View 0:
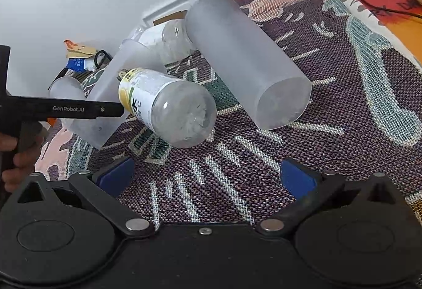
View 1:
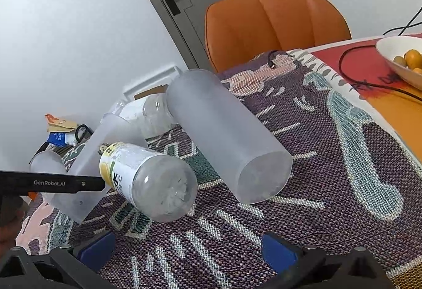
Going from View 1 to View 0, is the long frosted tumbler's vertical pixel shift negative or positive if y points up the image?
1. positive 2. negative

1

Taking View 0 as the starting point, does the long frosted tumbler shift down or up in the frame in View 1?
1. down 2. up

1

